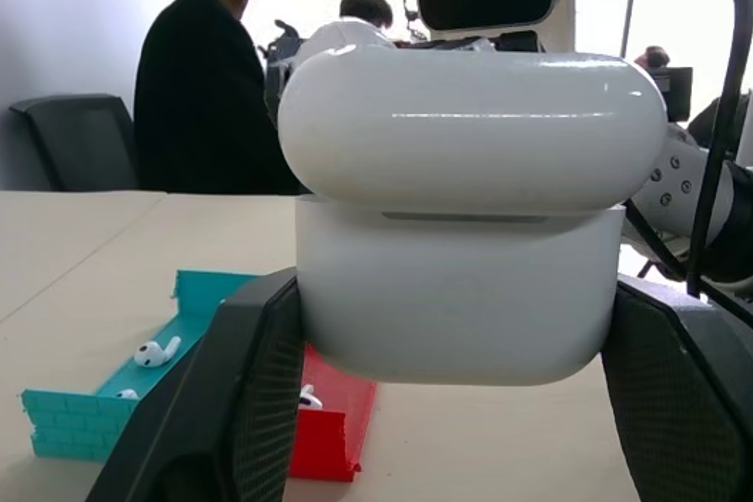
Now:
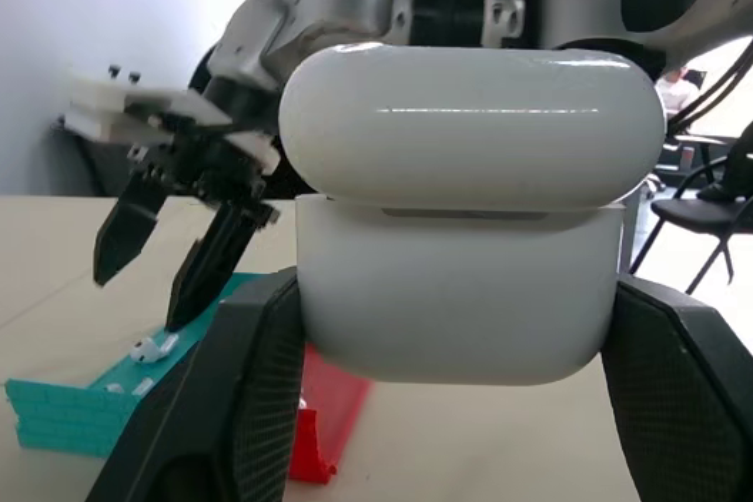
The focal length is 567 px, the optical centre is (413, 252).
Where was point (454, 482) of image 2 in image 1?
[471, 477]
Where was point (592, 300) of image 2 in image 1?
on the gripper
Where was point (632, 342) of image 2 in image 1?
on the gripper
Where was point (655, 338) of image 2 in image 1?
on the gripper
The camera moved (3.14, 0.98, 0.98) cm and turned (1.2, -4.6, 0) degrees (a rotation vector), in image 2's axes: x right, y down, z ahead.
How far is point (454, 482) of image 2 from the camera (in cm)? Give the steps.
In image 1: (471, 477)
Lens distortion: small
With the camera's turn undone = (471, 477) rotated by (-1.2, 4.6, 0) degrees = (518, 494)
Shift in x = 518 - 454 = 64 px
Pixels from centre = 518 - 413 = 105 px
Depth = (focal length × move right - pixels from centre × move ahead) / shift = (567 × 3.14 - 105 × 0.98) / 64 = (1780.38 - 102.9) / 64 = 1677.48 / 64 = 26.2 cm
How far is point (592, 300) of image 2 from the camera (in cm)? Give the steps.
In image 1: it moves with the camera, so can't triangulate
Depth ≈ 8.4 cm
